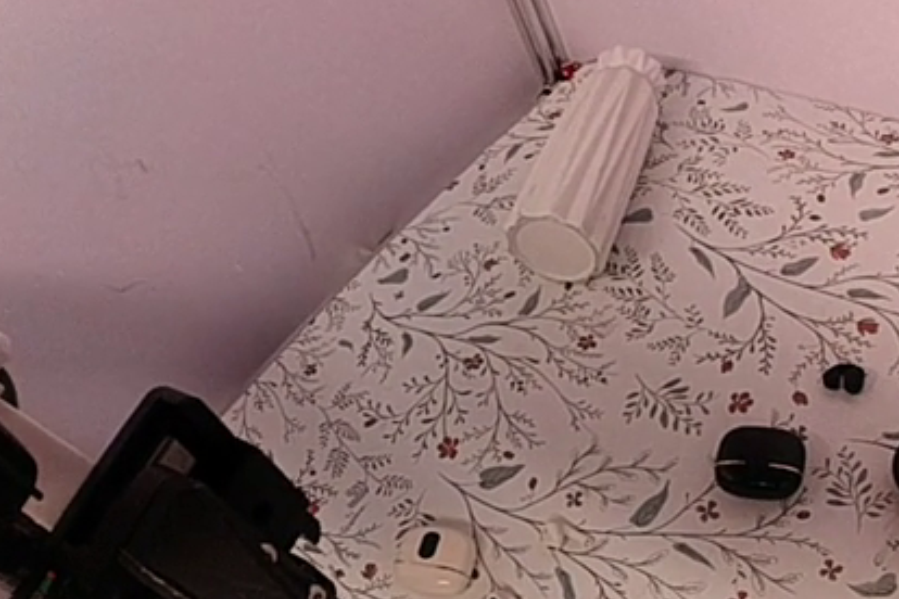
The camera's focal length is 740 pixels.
### Suppose the robot spins its wrist half a turn around the camera's viewing axis. Would the white ribbed cylinder at pixel 572,202 then appear right or left of the earbud at pixel 843,376?
Right

### Which direction, left or right, should a viewer glance to move from the white ribbed cylinder at pixel 572,202 over to the earbud at pixel 843,376 in this picture?
Right

